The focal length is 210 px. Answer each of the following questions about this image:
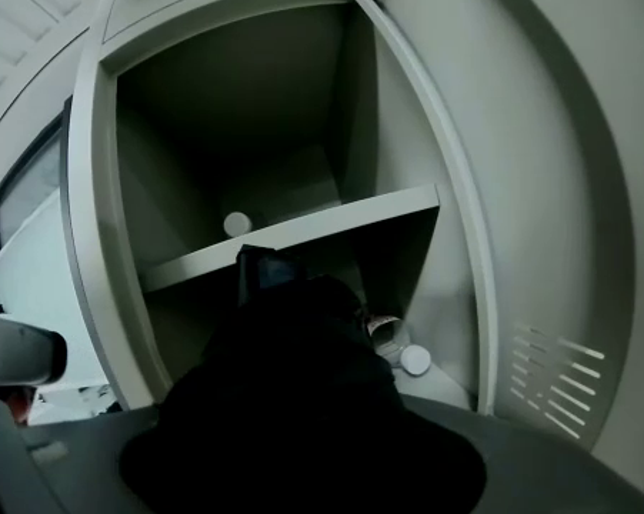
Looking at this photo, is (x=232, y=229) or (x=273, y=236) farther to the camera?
(x=232, y=229)

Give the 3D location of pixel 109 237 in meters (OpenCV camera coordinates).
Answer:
(-0.146, -0.019, 0.110)

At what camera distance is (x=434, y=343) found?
233mm

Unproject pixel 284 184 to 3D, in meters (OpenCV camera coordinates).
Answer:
(-0.086, -0.173, 0.504)

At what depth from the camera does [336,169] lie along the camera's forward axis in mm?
473

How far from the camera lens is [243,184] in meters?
0.497

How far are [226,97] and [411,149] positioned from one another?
261mm

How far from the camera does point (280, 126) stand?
390 mm

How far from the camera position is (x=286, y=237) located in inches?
6.48

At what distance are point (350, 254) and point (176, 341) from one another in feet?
1.300

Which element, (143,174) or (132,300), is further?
(143,174)

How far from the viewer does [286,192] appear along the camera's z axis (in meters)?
0.505

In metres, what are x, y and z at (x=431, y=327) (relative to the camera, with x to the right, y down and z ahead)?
(0.132, 0.081, 0.236)

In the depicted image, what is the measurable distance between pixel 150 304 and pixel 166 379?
0.255 ft

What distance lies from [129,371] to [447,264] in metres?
0.271

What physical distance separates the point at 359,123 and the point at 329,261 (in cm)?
29.4

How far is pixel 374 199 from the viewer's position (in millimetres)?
175

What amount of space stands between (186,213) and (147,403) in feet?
0.908

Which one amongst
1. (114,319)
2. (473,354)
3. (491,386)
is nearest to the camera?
(114,319)

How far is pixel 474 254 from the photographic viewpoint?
12.8 cm

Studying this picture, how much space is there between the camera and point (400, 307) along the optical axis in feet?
1.040

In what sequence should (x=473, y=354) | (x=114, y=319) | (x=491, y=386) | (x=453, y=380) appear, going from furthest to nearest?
(x=453, y=380), (x=473, y=354), (x=491, y=386), (x=114, y=319)

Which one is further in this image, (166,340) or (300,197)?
(300,197)
